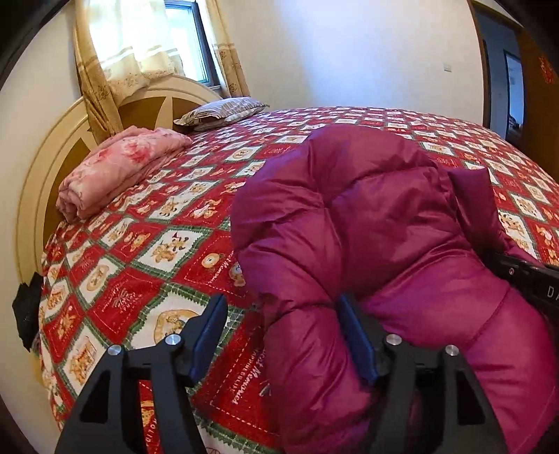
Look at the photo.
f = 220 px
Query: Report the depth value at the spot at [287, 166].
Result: 14.6 centimetres
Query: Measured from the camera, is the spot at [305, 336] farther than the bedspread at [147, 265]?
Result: no
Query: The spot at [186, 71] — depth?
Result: 121.2 centimetres
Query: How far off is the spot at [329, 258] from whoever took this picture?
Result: 12.0 centimetres
